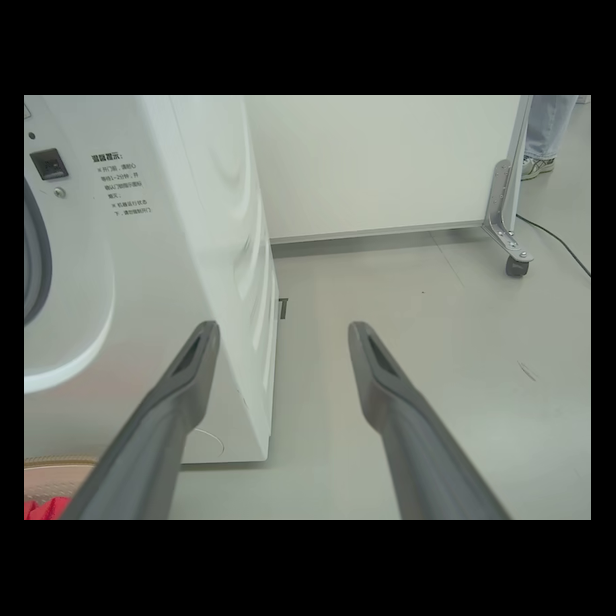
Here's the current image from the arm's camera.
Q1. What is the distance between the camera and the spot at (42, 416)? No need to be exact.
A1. 37 centimetres

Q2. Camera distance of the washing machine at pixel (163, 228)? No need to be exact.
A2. 23 centimetres

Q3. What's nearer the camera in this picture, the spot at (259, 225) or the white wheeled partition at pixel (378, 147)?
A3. the spot at (259, 225)

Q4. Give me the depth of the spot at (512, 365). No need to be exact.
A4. 61 centimetres

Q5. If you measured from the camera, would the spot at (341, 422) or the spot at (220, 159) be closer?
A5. the spot at (220, 159)

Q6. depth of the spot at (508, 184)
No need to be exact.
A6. 83 centimetres

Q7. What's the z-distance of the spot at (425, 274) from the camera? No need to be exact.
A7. 84 centimetres

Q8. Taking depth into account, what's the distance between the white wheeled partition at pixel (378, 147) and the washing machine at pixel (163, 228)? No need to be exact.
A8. 66 centimetres

